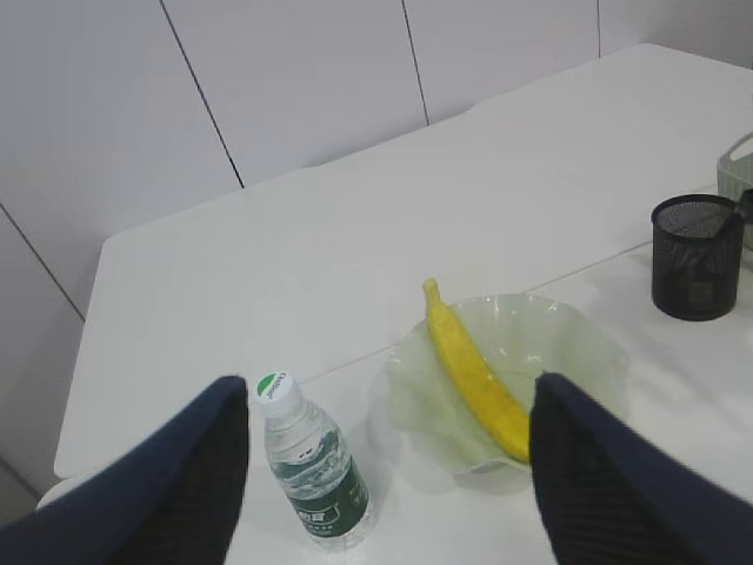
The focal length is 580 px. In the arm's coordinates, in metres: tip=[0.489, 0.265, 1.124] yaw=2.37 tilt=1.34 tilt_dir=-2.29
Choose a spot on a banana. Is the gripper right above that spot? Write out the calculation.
Banana: at (490, 400)
Where the gripper would land: below the image
Error right in the image ≈ 0.032 m
Error up in the image ≈ 0.284 m
Image right, in the arm's axes = (cos(yaw), sin(yaw)) = (cos(2.37), sin(2.37)) = (-0.717, 0.697)
Image up, in the arm's axes = (-sin(yaw), cos(yaw)) = (-0.697, -0.717)
Move = error right · image right + error up · image up = 0.032 · (-0.717, 0.697) + 0.284 · (-0.697, -0.717) = (-0.221, -0.181) m
Target = tip + move = (0.489, 0.265) + (-0.221, -0.181) = (0.268, 0.084) m
Distance to move = √((-0.221)² + (-0.181)²) = 0.286 m
Lined up (within 0.02 m)? 0.286 ≥ 0.02, so no
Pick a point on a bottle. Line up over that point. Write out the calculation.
Bottle: at (312, 464)
Where the gripper would land: below the image
Error right in the image ≈ -0.106 m
Error up in the image ≈ 0.186 m
Image right, in the arm's axes = (cos(yaw), sin(yaw)) = (cos(2.37), sin(2.37)) = (-0.717, 0.697)
Image up, in the arm's axes = (-sin(yaw), cos(yaw)) = (-0.697, -0.717)
Move = error right · image right + error up · image up = -0.106 · (-0.717, 0.697) + 0.186 · (-0.697, -0.717) = (-0.054, -0.207) m
Target = tip + move = (0.489, 0.265) + (-0.054, -0.207) = (0.435, 0.058) m
Distance to move = √((-0.054)² + (-0.207)²) = 0.214 m
Already lined up (within 0.02 m)? 0.214 ≥ 0.02, so no
